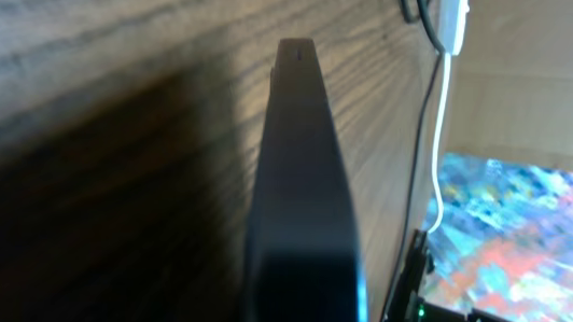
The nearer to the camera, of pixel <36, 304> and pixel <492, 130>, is pixel <36, 304>.
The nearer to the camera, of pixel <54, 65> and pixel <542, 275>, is pixel <54, 65>.
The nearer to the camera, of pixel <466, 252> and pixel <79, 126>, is pixel <79, 126>.
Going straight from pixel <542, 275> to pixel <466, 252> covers 19.5 cm.
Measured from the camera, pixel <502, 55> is 72.8 cm away.
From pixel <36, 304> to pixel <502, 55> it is 87.5 cm.
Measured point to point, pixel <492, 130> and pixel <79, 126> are 92.4 cm apart.
